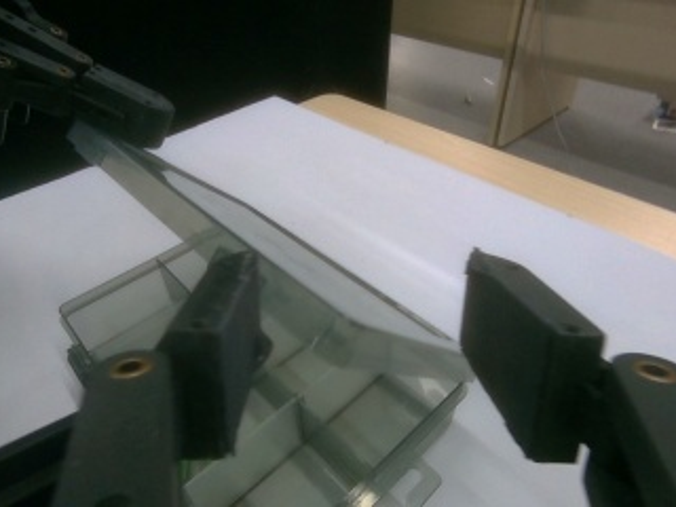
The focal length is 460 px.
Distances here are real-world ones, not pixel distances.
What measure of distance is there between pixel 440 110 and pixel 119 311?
2.138m

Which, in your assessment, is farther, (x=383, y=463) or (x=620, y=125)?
(x=620, y=125)

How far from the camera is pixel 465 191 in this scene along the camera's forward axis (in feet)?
1.381

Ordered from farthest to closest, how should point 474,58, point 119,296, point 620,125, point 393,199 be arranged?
point 474,58
point 620,125
point 393,199
point 119,296

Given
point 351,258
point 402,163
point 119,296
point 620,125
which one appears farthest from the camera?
point 620,125

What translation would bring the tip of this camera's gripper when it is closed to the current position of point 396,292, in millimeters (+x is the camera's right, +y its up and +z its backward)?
(36, -21, -211)

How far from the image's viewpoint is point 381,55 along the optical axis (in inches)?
41.51

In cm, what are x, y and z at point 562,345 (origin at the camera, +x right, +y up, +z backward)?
(3.4, -1.4, -7.1)

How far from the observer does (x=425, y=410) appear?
25.1cm

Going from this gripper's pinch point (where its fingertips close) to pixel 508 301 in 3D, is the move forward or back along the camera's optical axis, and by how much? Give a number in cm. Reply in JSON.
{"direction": "back", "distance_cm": 2.9}

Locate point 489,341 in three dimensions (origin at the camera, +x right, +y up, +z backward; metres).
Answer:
(0.029, -0.017, -0.091)

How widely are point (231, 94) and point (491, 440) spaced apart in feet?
2.111

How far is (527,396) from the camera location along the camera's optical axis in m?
0.078

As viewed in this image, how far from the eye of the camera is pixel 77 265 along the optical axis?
0.353 m

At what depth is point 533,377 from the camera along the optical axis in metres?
0.076

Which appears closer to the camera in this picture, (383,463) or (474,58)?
(383,463)

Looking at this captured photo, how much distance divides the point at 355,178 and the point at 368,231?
8.5 centimetres

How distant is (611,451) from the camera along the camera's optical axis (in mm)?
66

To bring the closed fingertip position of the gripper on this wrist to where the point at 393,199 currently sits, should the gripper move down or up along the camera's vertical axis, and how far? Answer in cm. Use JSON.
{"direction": "up", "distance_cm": 5.5}

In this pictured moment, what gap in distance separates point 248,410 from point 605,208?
0.368 meters

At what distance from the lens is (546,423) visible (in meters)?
0.075

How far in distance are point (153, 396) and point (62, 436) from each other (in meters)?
0.014

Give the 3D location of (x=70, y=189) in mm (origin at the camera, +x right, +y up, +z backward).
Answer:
(-262, 63, -439)

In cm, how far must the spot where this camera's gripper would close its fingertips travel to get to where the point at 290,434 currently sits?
14.0

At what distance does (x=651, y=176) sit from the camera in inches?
68.84

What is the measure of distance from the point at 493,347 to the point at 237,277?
0.167 feet

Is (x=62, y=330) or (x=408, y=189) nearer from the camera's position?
(x=62, y=330)
